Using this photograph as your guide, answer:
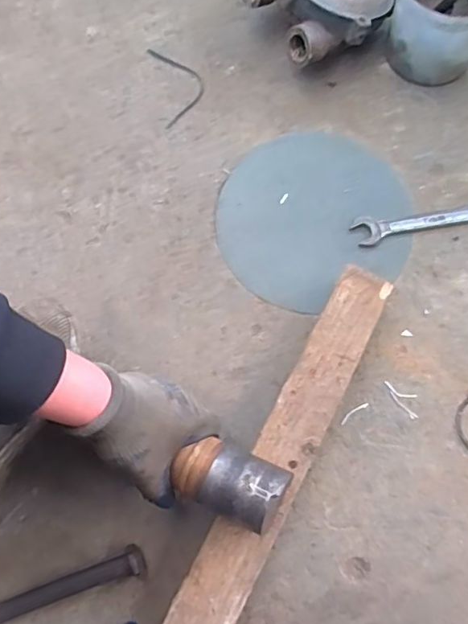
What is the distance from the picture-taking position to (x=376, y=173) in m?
0.70

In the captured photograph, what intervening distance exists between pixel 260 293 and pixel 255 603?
34.5 cm

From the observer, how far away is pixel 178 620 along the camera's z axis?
1.668 feet

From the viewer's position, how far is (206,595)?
1.682ft

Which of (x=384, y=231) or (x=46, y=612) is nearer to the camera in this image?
(x=46, y=612)

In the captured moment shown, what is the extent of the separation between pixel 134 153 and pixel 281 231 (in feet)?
0.74

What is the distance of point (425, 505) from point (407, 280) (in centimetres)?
26.7

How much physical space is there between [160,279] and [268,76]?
33.5 centimetres

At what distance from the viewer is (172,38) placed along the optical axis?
77.9cm

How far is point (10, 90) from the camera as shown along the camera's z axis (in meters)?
0.75

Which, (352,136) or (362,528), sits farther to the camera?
(352,136)

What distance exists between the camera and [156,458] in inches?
18.71

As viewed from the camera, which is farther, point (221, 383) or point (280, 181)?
point (280, 181)

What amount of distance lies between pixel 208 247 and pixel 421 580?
0.46 m

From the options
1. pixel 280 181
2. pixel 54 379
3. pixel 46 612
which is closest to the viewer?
pixel 54 379

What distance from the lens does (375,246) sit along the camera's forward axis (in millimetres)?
666

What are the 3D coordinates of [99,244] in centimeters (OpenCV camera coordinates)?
(-16.9, -8.5, 68.0)

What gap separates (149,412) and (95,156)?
40.3 centimetres

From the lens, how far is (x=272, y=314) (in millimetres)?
646

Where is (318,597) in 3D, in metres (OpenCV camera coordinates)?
(0.090, 0.303, 0.551)

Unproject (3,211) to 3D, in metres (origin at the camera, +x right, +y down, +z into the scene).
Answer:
(-0.294, -0.128, 0.697)

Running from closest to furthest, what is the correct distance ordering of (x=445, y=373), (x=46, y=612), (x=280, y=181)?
1. (x=46, y=612)
2. (x=445, y=373)
3. (x=280, y=181)

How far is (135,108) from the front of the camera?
74.0 cm
